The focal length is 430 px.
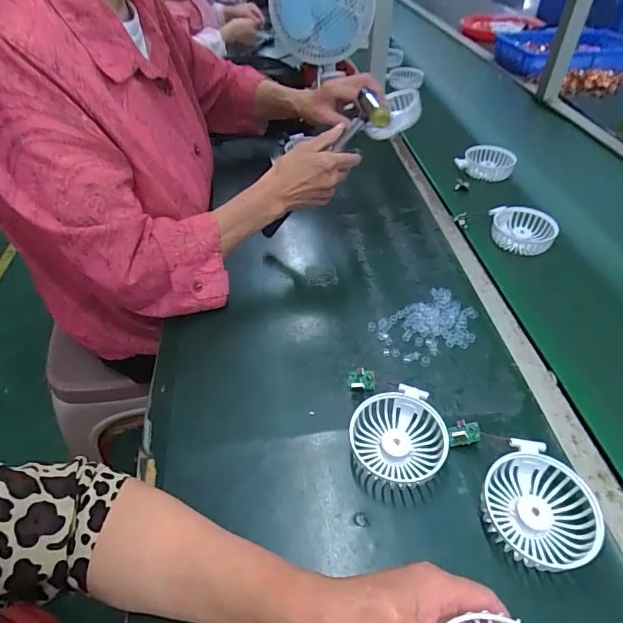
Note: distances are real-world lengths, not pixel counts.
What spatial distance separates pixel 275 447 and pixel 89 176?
0.337m

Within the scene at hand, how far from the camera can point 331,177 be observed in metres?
0.552

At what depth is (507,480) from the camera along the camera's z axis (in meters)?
0.396

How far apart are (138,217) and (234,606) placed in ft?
1.306

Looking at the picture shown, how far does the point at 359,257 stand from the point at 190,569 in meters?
0.448

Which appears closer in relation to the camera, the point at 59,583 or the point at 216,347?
the point at 59,583

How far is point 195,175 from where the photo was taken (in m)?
0.619

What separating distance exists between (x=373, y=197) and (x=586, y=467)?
484mm

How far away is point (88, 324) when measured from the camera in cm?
63.9

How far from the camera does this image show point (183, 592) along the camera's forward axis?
302 millimetres

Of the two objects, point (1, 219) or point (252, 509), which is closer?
point (252, 509)

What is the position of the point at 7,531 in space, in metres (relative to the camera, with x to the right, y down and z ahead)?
(-0.198, 0.143, 0.283)

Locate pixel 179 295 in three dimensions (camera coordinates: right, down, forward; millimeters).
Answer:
(-157, -19, 520)

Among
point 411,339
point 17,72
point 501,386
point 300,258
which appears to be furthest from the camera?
point 300,258

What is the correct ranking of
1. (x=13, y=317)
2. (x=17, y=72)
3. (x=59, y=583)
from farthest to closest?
(x=13, y=317), (x=17, y=72), (x=59, y=583)

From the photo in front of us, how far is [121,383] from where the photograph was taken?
2.480 feet

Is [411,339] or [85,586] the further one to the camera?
[411,339]

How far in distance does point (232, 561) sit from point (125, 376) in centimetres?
52.9

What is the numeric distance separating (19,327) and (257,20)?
128.8 cm

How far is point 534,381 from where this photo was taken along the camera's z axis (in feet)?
1.564

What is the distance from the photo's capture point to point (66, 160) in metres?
0.434

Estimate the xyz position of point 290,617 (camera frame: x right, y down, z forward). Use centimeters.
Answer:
(-1.3, 18.9, 26.9)

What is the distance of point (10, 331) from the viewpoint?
149.3 cm
